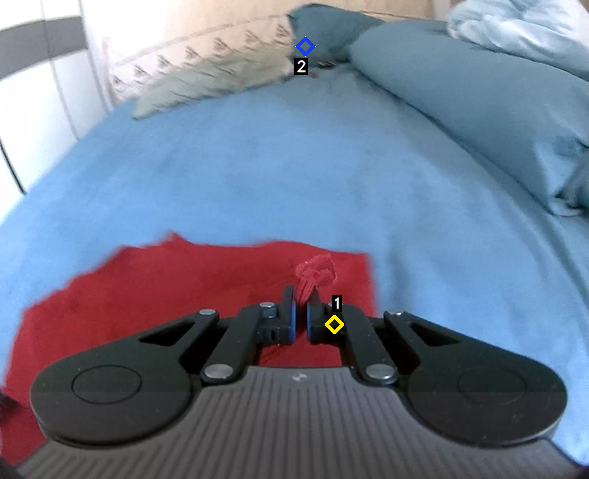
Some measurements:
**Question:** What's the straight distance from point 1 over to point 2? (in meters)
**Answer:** approximately 1.228 m

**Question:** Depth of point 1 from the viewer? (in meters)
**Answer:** approximately 0.094 m

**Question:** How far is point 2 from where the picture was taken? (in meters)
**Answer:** approximately 0.986 m

